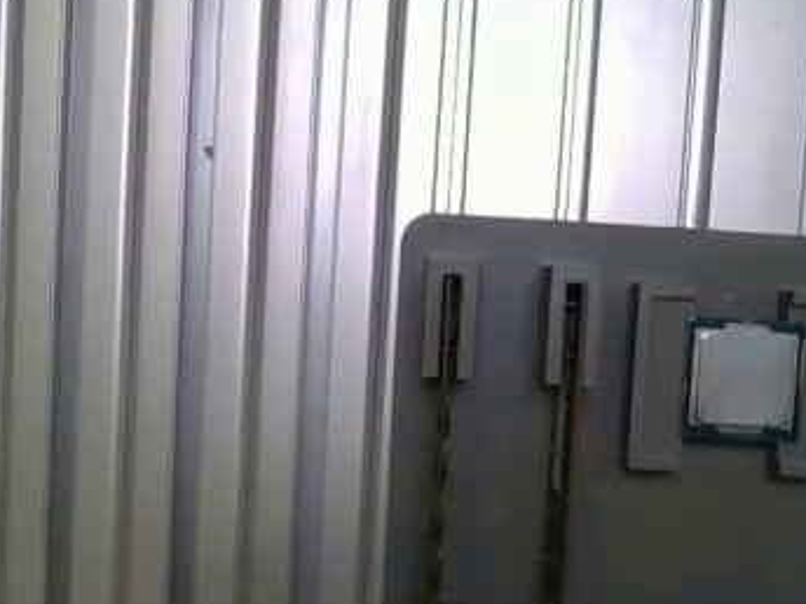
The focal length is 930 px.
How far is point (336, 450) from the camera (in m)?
0.297
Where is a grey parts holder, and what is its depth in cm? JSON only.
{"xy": [755, 546], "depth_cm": 29.5}
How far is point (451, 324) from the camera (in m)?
0.278
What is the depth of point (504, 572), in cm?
29.5
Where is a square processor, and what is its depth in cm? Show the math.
Location: (741, 364)
Opposite edges: (739, 437), (748, 321)
Apparent size = sqrt((748 - 739)**2 + (437 - 321)**2) = 116 px
Physical size ~ 3.6 cm
Distance from the camera = focal length * physical size / apparent size = 930 * 3.6 / 116 = 28.9 cm
